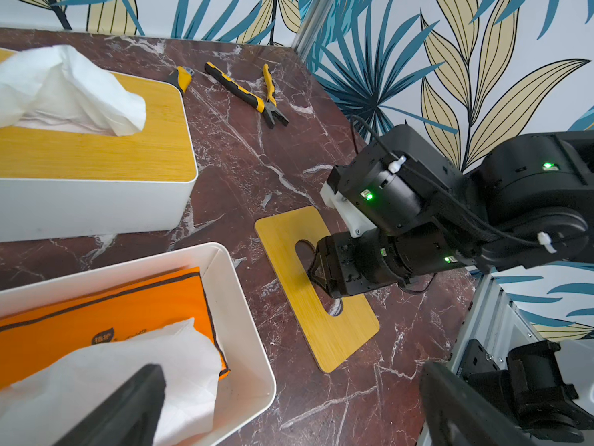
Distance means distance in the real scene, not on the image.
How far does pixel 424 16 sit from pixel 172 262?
65.7 centimetres

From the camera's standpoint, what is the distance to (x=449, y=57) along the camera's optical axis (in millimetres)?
553

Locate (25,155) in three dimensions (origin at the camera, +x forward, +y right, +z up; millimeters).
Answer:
(193, -200, 47)

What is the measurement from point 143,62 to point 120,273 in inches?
14.84

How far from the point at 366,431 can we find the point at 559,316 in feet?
1.790

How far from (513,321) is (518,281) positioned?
8.6cm

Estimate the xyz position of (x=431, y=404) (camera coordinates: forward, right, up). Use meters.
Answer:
(0.090, 0.044, -0.056)

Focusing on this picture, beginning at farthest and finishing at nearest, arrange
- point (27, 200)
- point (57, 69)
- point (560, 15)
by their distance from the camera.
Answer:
point (560, 15)
point (27, 200)
point (57, 69)

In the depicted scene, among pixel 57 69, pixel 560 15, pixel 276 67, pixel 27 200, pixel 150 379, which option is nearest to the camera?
pixel 150 379

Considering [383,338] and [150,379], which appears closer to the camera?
[150,379]

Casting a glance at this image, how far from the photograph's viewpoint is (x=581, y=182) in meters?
0.164

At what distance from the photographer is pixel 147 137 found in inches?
9.91

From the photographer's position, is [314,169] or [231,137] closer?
[231,137]

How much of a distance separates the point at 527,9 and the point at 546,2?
0.93 inches

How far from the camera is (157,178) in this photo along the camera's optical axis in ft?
0.780

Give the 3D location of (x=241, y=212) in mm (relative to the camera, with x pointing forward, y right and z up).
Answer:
(383, -80, 15)

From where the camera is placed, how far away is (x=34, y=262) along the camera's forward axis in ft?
0.795

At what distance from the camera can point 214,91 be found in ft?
1.562

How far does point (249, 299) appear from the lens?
1.075 ft

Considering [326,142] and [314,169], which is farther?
[326,142]

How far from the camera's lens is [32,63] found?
0.169 m

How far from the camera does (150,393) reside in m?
0.086

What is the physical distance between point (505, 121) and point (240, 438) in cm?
65.2
